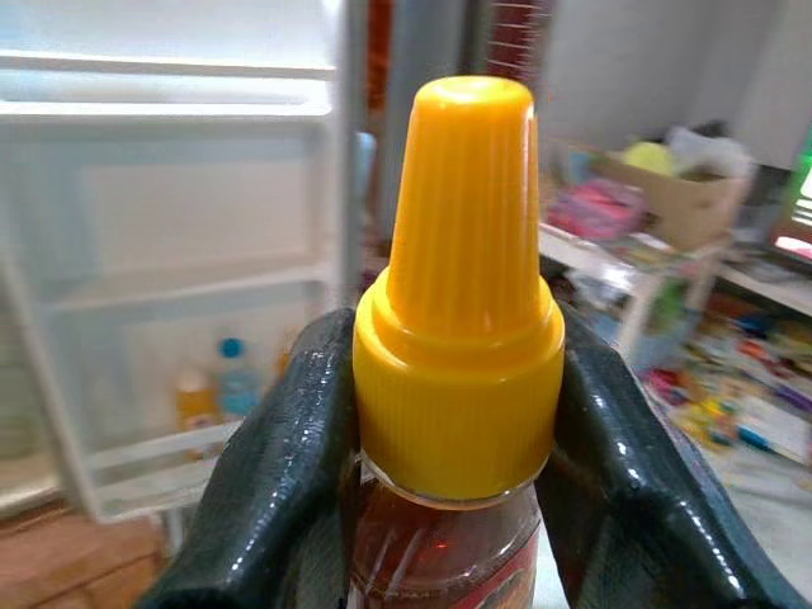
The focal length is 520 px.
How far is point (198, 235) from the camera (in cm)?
63.1
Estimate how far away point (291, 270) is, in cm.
65.8
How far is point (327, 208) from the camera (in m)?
0.632
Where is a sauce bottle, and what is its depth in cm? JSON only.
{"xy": [456, 305], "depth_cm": 6.0}
